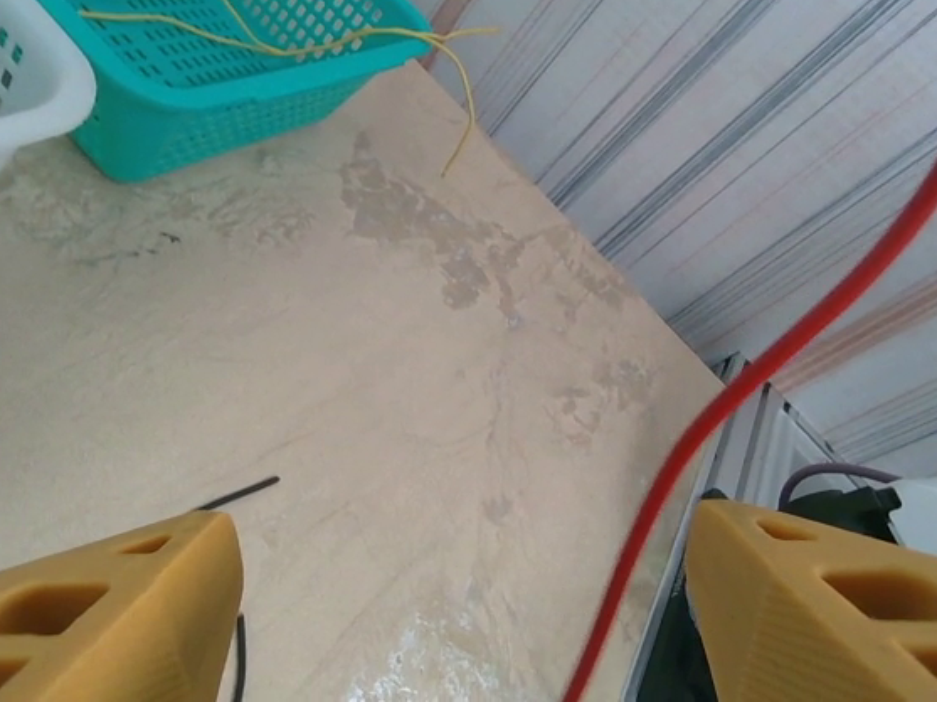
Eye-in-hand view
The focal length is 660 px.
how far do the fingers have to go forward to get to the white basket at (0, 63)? Still 233 mm.
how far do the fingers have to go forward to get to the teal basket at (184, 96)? Still 241 mm.
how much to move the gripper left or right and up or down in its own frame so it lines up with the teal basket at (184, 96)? To line the gripper up with the teal basket at (184, 96) in its own frame, it should move 127 mm to the left and 21 mm up.
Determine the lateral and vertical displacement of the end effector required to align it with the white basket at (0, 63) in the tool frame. About 203 mm to the left and 38 mm up.
